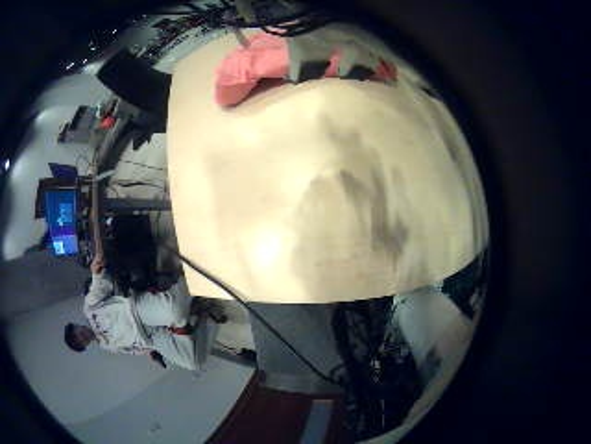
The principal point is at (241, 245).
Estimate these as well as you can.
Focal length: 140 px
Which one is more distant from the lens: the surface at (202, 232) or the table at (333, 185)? surface at (202, 232)
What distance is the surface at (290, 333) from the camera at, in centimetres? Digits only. 38.5
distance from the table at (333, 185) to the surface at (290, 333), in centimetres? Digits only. 43.8
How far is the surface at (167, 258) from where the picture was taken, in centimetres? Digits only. 151.9
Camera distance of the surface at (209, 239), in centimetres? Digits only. 22.2
